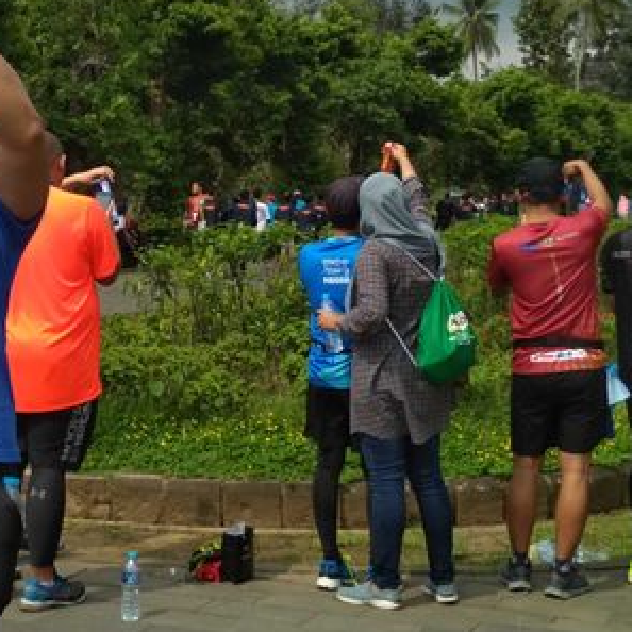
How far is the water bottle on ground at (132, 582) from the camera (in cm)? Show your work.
Endpoints: (131, 550), (131, 622)
Real span ≈ 27.9 cm
Apparent span = 622 - 550 = 72 px
Focal length ≈ 1300 px
Depth = focal length * real span / apparent span = 1300 * 27.9 / 72 = 503.8 cm
